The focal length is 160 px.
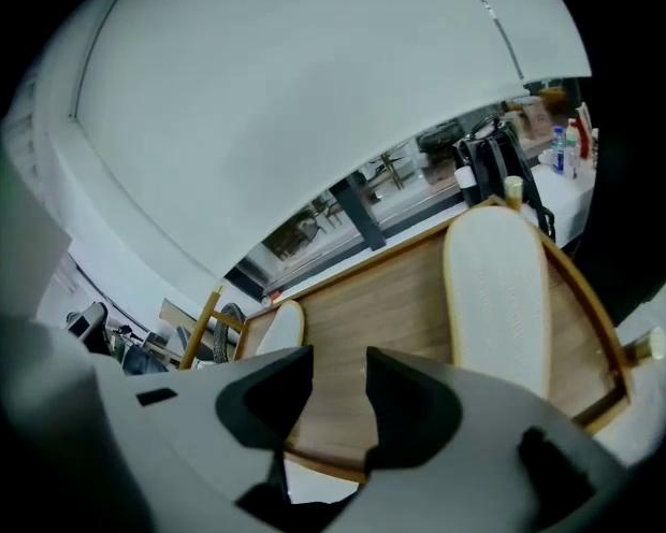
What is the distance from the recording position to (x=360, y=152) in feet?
1.51

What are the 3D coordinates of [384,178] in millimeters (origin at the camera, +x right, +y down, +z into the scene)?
(306, -531, 891)

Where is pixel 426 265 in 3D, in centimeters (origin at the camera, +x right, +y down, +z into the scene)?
(13.7, -0.1, 21.7)

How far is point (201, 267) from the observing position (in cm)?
86.4

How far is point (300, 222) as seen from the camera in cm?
128.5

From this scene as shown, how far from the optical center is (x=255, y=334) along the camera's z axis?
1.326ft

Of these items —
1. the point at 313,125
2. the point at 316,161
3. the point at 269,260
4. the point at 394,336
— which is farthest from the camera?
the point at 269,260

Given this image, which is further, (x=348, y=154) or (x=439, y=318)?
(x=348, y=154)

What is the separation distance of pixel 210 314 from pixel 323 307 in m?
0.34

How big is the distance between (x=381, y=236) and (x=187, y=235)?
1024mm

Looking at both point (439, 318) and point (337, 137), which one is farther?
point (337, 137)

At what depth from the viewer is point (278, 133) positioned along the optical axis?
42.9 centimetres

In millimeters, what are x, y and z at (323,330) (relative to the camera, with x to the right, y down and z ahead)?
(-16, 111, 271)

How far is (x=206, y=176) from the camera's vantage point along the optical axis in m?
0.52

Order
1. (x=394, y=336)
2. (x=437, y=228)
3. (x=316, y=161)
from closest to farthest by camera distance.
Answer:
(x=394, y=336) < (x=437, y=228) < (x=316, y=161)

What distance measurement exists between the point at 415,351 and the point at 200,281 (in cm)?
112.8

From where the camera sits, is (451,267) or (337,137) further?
(337,137)

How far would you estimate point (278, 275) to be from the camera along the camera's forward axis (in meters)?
1.25

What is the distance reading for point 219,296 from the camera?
16.84 inches

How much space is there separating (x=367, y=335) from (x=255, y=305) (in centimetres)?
111.8

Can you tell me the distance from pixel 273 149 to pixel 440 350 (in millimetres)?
662

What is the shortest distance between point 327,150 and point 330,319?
504mm

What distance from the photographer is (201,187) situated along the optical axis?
54.7 centimetres
